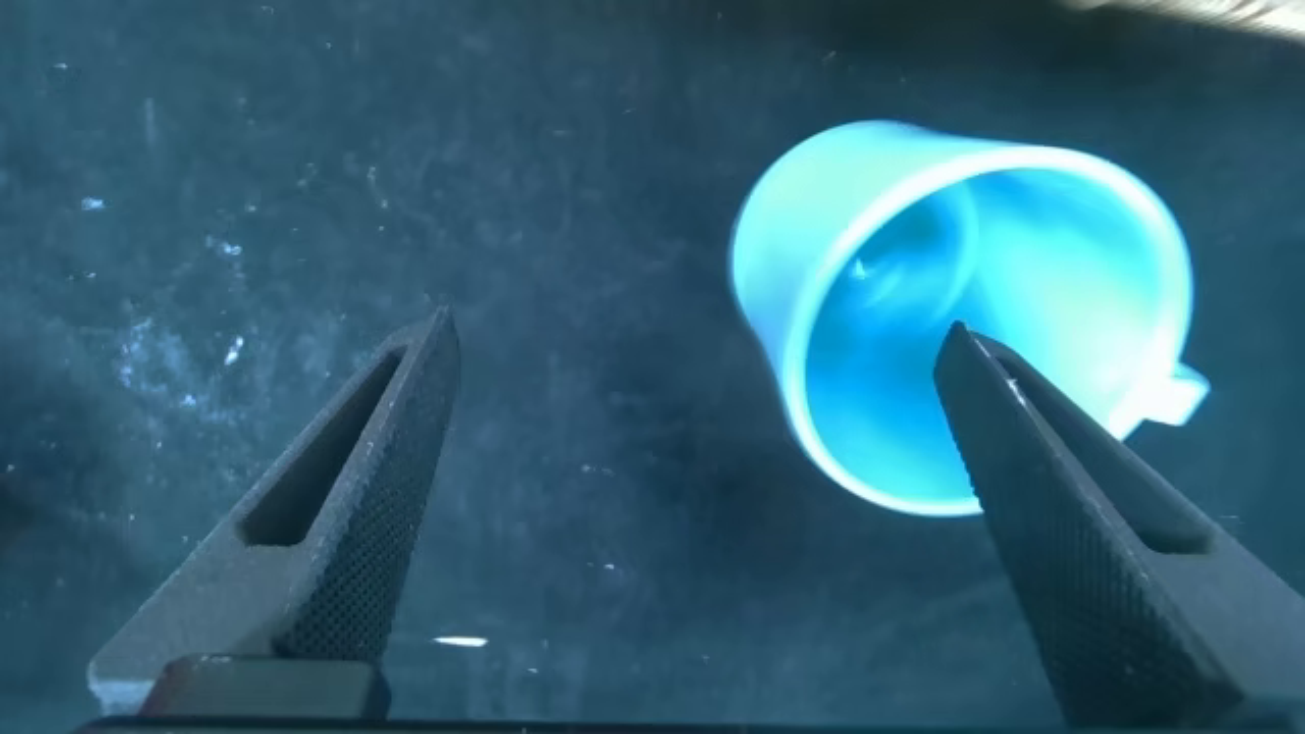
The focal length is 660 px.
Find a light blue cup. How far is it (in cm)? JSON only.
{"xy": [912, 231], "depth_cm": 19.1}
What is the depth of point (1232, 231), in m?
0.221
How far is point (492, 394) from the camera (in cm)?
23.3
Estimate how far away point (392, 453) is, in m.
0.094
